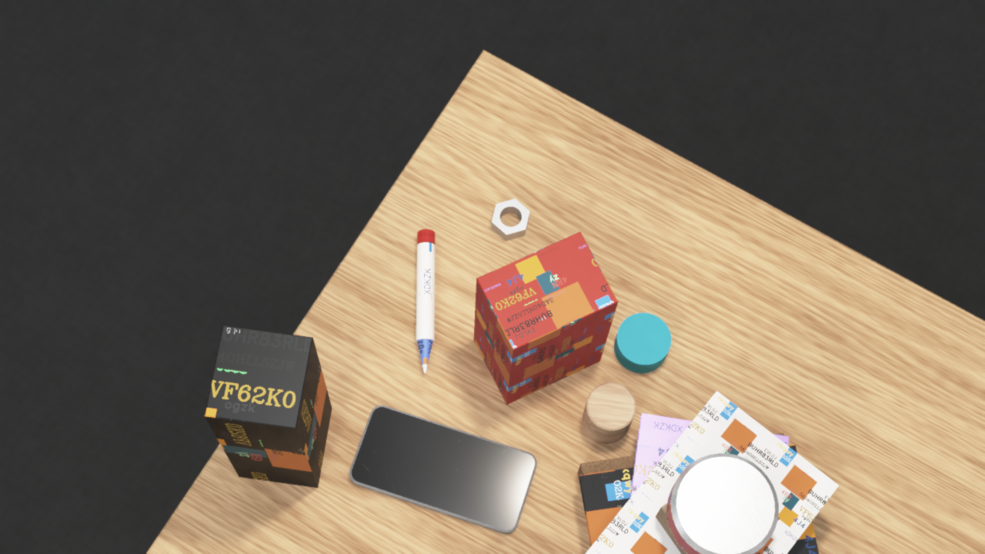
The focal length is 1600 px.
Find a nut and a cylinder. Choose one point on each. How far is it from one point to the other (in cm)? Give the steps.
Nut: pixel (513, 209), depth ≈ 148.8 cm
Cylinder: pixel (609, 412), depth ≈ 138.3 cm
Gap in the image plane ≈ 19.8 cm
Depth gap = 148.8 - 138.3 = 10.5 cm
Total distance = √(gap in the image plane² + depth gap²) = √(19.8² + 10.5²) = 22.4 cm
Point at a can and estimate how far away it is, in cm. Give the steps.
Location: (722, 506)
Edges: (667, 503), (778, 503)
Size in the image = 778 - 667 = 111 px
True size ≈ 8.7 cm
Distance from the camera = focal length · true size / size in the image = 1600 · 8.7 / 111 = 125.4 cm
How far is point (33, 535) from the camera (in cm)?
216.1
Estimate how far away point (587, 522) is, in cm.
136.3
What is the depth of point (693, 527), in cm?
124.2
